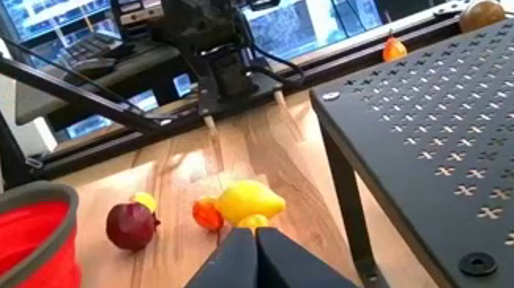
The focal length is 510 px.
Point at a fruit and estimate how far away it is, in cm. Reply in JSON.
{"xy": [133, 222], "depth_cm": 48.4}
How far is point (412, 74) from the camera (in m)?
0.28
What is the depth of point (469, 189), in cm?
17.3
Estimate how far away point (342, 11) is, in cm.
350.6
